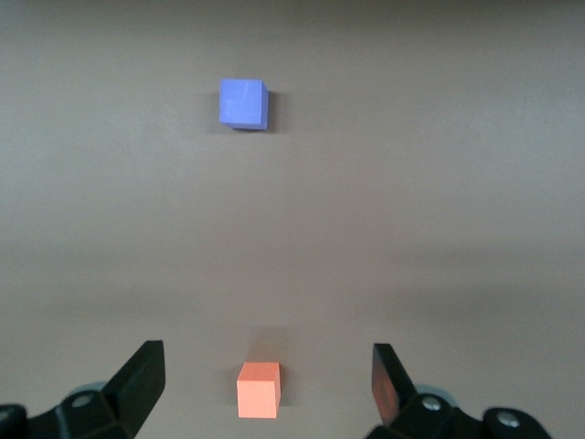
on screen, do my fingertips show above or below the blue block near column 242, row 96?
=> below
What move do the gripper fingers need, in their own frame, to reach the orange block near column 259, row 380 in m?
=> left: 0.042 meters, down: 0.234 meters, forward: 0.366 meters
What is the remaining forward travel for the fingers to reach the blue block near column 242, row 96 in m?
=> 0.353 meters
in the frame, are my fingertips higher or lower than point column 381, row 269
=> lower
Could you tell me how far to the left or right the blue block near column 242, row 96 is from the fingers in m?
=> left: 0.058 meters
